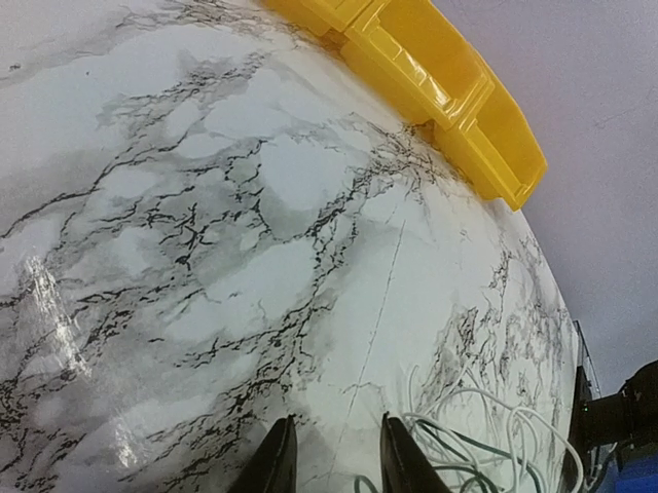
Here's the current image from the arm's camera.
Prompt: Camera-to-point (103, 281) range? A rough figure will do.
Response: 9 centimeters.

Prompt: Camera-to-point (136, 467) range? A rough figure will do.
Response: 7 centimeters.

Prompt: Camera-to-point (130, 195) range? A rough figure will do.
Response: 11 centimeters.

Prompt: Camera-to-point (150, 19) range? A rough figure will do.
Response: 14 centimeters.

